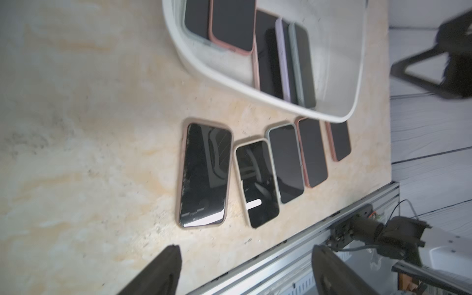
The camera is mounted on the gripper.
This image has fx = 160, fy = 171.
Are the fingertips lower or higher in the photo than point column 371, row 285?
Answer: higher
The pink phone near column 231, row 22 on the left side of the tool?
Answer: yes
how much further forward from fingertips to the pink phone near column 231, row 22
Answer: approx. 10.3 in
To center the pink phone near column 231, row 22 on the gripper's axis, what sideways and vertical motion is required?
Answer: left: 0.5 in; up: 5.8 in
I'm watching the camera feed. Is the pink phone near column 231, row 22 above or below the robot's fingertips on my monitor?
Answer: above
